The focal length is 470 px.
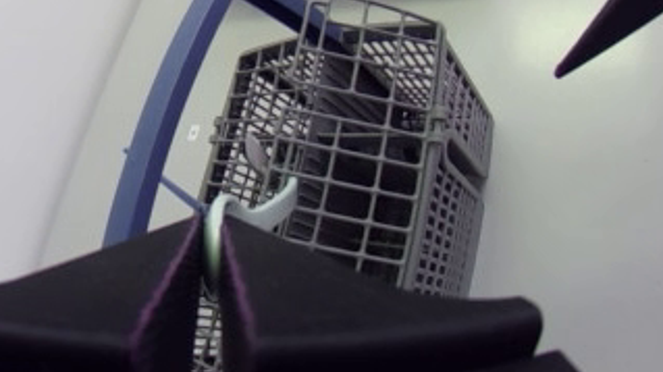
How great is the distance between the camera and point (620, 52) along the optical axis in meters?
0.280

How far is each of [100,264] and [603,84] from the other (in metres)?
0.324

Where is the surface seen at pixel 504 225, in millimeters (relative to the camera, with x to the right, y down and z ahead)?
(117, 29, 303)

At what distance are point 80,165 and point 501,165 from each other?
580mm

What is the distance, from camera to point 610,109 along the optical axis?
27.9 centimetres

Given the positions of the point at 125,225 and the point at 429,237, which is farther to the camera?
the point at 429,237

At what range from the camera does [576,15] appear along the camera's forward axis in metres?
0.304

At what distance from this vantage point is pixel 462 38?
0.355 m

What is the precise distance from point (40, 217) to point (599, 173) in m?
0.707

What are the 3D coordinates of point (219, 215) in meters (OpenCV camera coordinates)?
(-0.025, 0.007, 0.103)

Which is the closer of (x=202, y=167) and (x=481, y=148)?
(x=481, y=148)

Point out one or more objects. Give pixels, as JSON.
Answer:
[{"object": "basket", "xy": [358, 158]}, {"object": "utensil", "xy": [235, 208]}]

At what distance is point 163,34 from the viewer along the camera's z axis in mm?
602

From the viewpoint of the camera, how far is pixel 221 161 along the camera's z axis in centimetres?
28.1

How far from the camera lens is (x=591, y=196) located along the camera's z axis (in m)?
0.274

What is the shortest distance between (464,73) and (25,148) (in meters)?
0.619

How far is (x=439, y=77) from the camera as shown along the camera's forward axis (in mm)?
219
